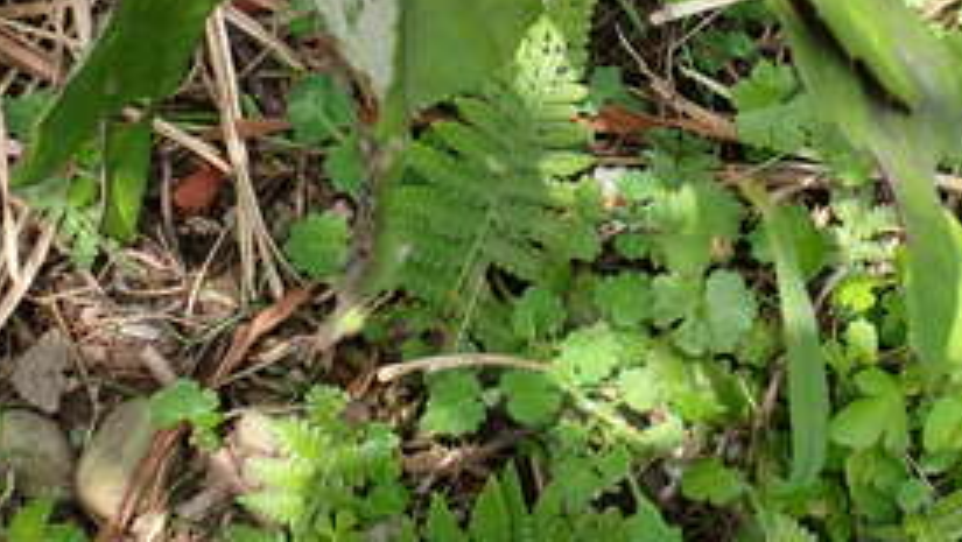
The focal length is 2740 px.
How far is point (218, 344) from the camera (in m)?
0.60
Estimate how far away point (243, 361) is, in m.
0.60
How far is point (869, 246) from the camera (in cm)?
60.9
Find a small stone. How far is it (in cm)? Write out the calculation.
Location: (113, 459)
Opposite edges: (92, 515), (138, 400)
Size in pixels = sqrt((138 - 92)**2 + (515 - 400)**2) = 124 px
True size ~ 2.7 cm
Depth = focal length * true size / size in pixels = 2740 * 2.7 / 124 = 59.7 cm
